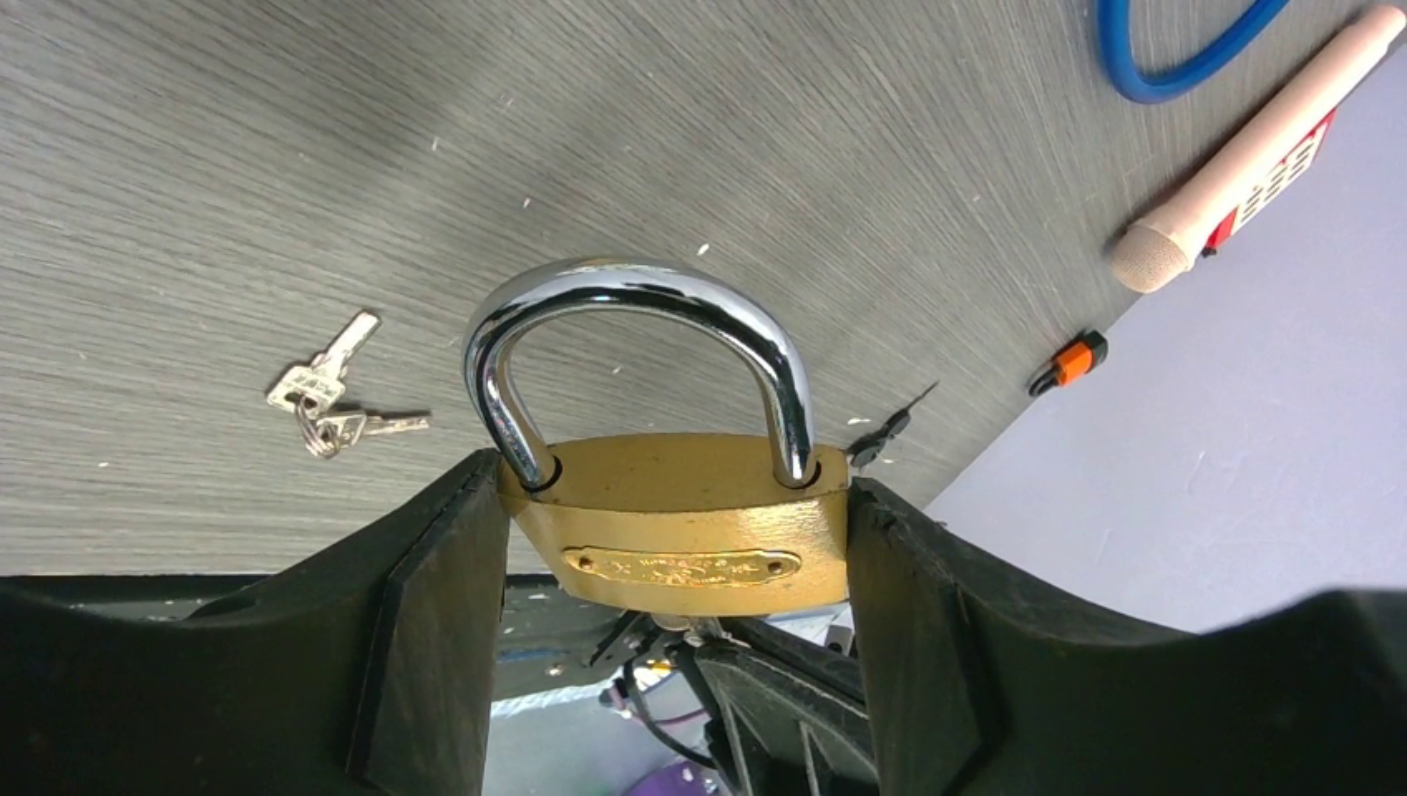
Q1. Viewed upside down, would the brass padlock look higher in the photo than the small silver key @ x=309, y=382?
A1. yes

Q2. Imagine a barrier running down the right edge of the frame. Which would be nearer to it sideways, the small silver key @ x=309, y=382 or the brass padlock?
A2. the brass padlock

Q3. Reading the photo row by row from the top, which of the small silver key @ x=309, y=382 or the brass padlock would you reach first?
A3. the small silver key

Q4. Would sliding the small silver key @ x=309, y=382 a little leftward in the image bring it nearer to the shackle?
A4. no

